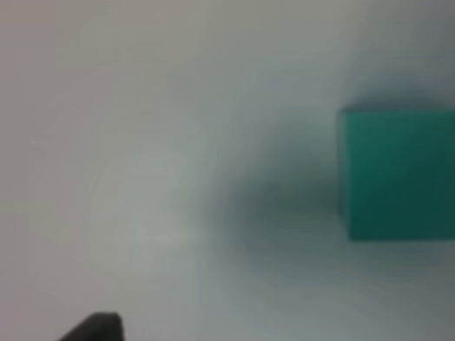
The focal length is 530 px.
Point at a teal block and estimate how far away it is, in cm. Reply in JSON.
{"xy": [410, 162], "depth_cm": 16.0}
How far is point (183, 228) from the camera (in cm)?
20.1
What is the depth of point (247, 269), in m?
0.203
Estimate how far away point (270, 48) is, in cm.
19.6
